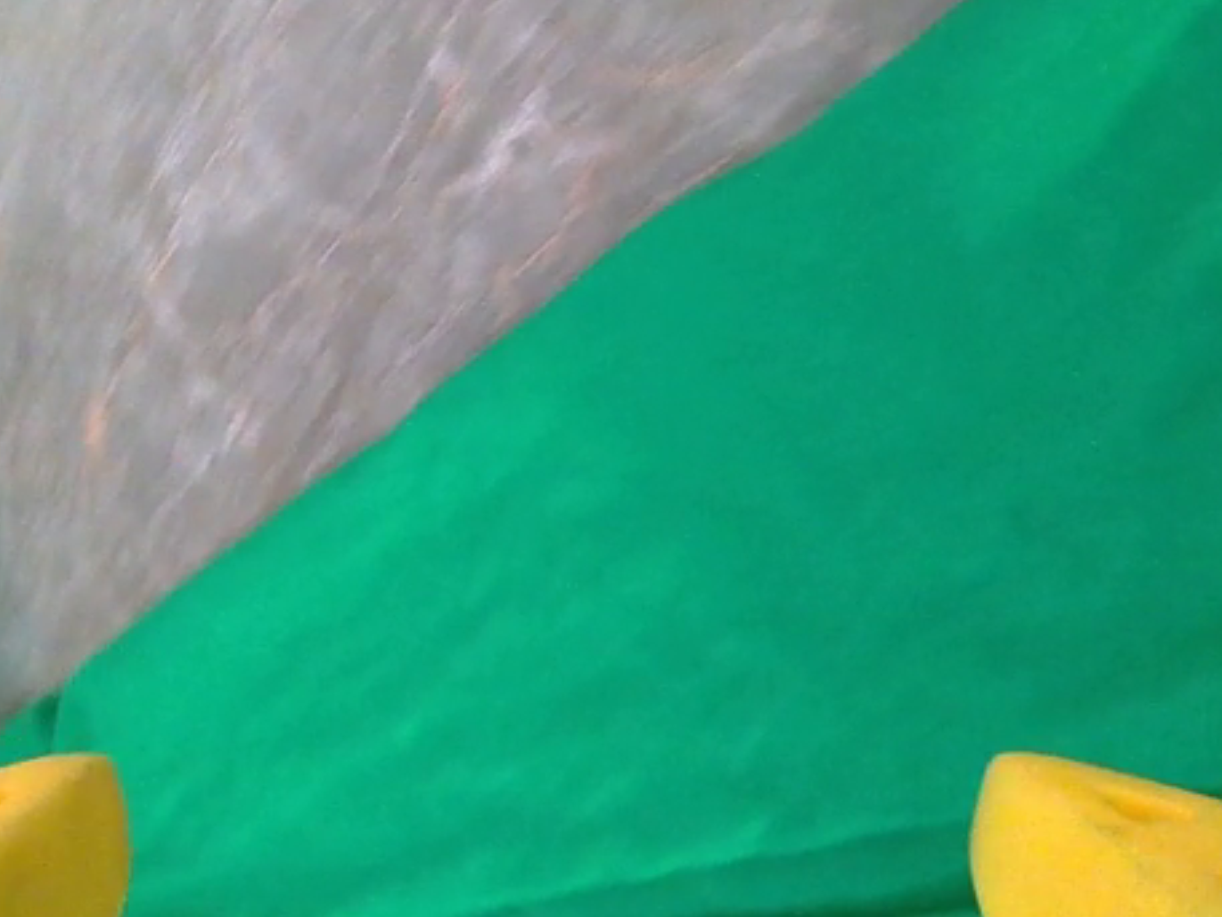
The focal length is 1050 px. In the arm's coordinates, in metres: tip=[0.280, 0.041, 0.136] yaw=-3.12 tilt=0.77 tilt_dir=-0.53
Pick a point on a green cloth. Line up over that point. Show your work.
Green cloth: at (953, 445)
Going straight down, the gripper lands at: (972, 570)
Gap right in the image: about -0.004 m
Gap up in the image: about 0.022 m
Image right, in the arm's axes = (cos(yaw), sin(yaw)) = (cos(-3.12), sin(-3.12)) = (-1.000, -0.022)
Image up, in the arm's axes = (-sin(yaw), cos(yaw)) = (0.022, -1.000)
Move = gap right * image right + gap up * image up = -0.004 * (-1.000, -0.022) + 0.022 * (0.022, -1.000) = (0.004, -0.022) m
New position = tip + move = (0.280, 0.041) + (0.004, -0.022) = (0.284, 0.019) m
Distance to move = sqrt(0.004^2 + (-0.022)^2) = 0.022 m
Lined up to begin with (within 0.02 m)? 0.022 >= 0.02, so no
